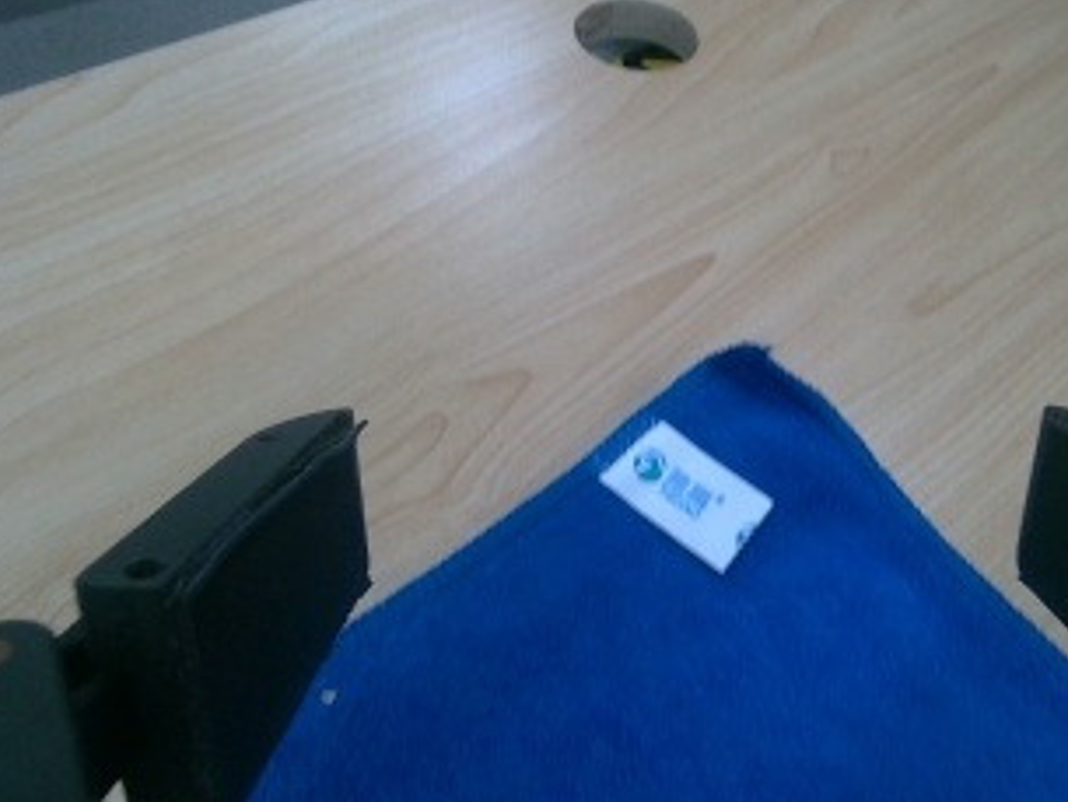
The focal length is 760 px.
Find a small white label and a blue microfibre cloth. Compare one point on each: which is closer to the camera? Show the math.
Small white label: at (698, 502), depth ~ 18.5 cm
Blue microfibre cloth: at (586, 677), depth ~ 16.2 cm
Comparison: 16.2 < 18.5
Closer: blue microfibre cloth
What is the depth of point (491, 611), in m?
0.17
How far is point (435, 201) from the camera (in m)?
0.24
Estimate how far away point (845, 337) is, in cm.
22.4
